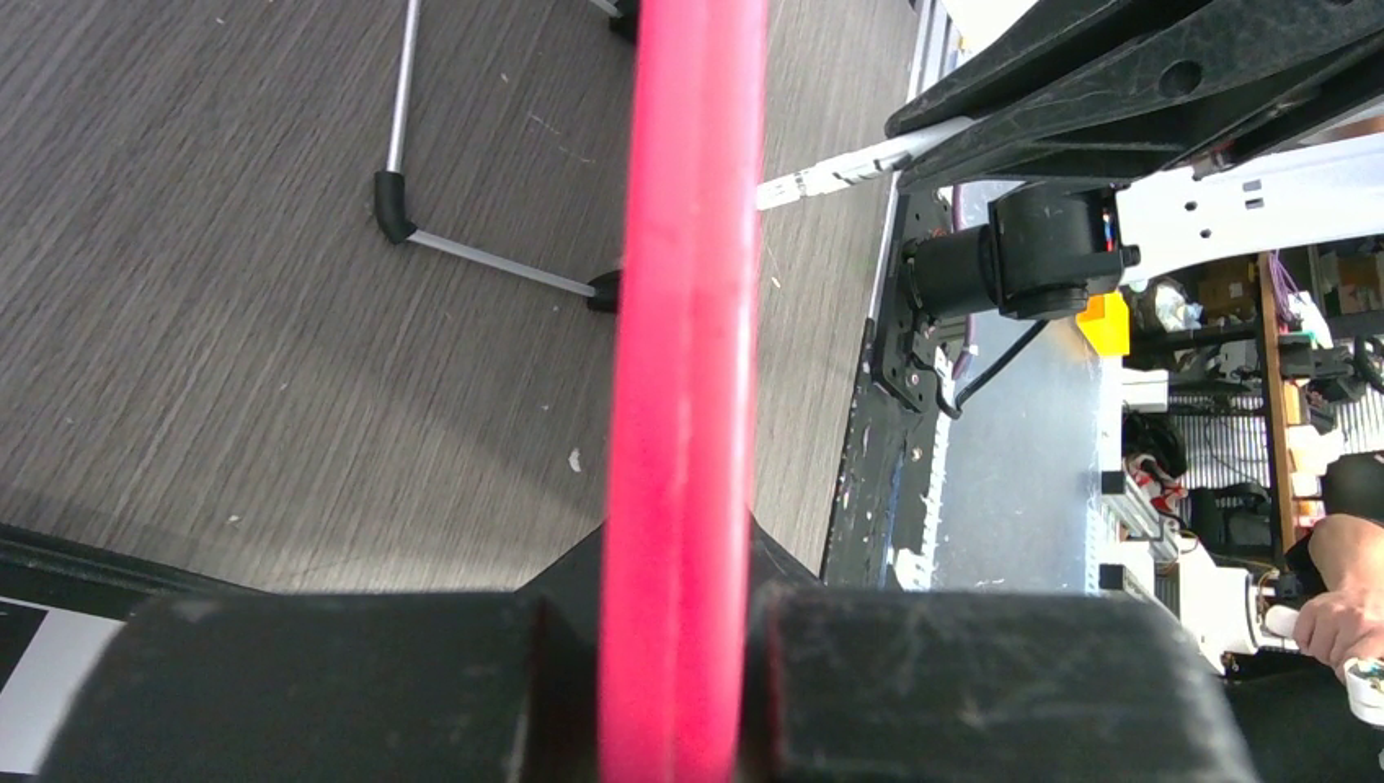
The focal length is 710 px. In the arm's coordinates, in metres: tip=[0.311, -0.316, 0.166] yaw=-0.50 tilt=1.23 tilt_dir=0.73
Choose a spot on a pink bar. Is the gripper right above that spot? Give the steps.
Pink bar: pixel (669, 669)
Spot straight below the gripper: (401, 510)
Error right in the picture ≈ -0.073 m (measured parallel to the ground, though from here the point appears right of the landing spot)
Error up in the picture ≈ -0.021 m
Picture right, in the arm's axes = (cos(yaw), sin(yaw)) = (cos(-0.50), sin(-0.50)) = (0.878, -0.479)
Picture up, in the arm's axes = (-sin(yaw), cos(yaw)) = (0.479, 0.878)
Move = error right × picture right + error up × picture up = -0.073 × (0.878, -0.479) + (-0.021) × (0.479, 0.878) = (-0.074, 0.017) m
Goal = tip + move = (0.311, -0.316) + (-0.074, 0.017) = (0.237, -0.299) m
Distance to move = √((-0.074)² + 0.017²) = 0.076 m
Lined up (within 0.02 m)? 0.076 ≥ 0.02, so no
